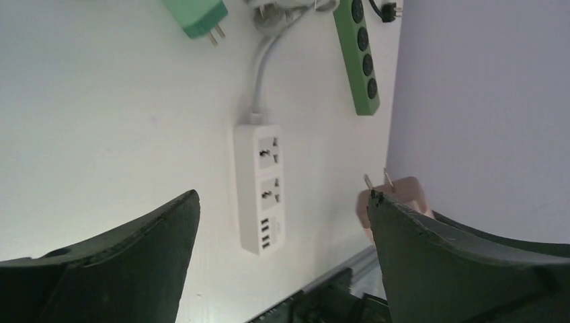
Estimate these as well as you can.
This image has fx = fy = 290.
<question>Should the robot shift its gripper right or left to close the space between the gripper and the teal plug located at (198, 15)?</question>
<answer>Left.</answer>
<question>Keeping the gripper still, would the white power strip located at (258, 149) need to go left to be in line with it?</question>
<answer>No.</answer>
<question>For reaching the white power strip located at (258, 149), does the teal plug located at (198, 15) go up or down in the picture?</question>
<answer>Down.</answer>
